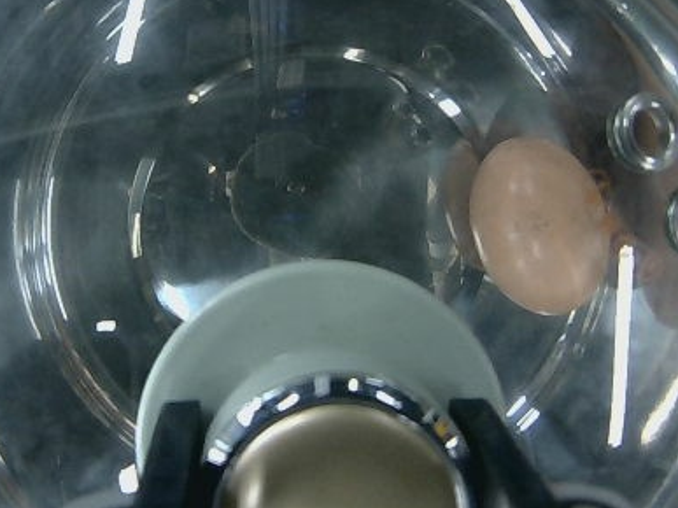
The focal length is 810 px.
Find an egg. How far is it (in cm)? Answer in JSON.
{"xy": [542, 226], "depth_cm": 25.0}
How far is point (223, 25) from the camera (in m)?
0.261
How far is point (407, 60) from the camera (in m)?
0.271
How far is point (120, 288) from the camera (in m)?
0.281
